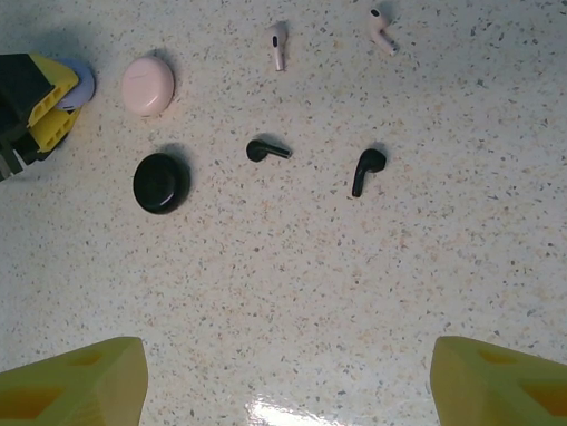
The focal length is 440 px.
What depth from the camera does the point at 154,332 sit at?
35.7 cm

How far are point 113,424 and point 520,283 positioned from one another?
23.0 centimetres

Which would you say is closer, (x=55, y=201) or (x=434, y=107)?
(x=434, y=107)

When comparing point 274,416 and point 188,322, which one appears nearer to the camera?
point 274,416

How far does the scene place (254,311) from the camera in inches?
12.44

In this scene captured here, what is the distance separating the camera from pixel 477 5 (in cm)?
25.6

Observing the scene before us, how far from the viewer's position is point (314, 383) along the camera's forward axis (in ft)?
0.96

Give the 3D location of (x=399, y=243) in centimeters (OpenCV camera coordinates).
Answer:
(7.2, 1.9, 27.2)

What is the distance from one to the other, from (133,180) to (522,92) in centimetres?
28.0

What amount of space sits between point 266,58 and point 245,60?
1.8 cm

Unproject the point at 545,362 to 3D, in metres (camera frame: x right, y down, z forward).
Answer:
(0.046, 0.026, 0.077)

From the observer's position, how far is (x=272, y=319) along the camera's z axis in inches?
12.17

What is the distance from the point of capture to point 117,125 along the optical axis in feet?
1.26

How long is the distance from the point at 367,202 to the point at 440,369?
197mm

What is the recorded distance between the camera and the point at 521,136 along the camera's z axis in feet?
0.80

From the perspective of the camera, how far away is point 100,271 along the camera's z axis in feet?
1.27

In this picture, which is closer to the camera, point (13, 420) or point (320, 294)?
point (13, 420)

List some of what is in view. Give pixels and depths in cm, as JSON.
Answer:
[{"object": "round black case", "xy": [162, 182], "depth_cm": 33.5}, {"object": "round pale pink case", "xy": [149, 85], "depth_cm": 34.3}]
